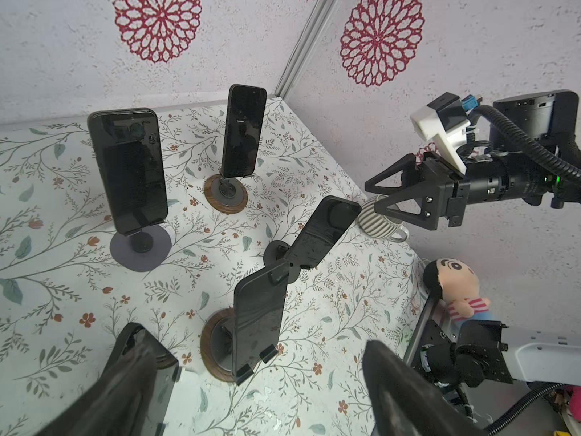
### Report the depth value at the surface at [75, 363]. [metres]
0.261 m

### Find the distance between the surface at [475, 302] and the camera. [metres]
0.620 m

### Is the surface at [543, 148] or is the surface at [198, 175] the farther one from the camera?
the surface at [198, 175]

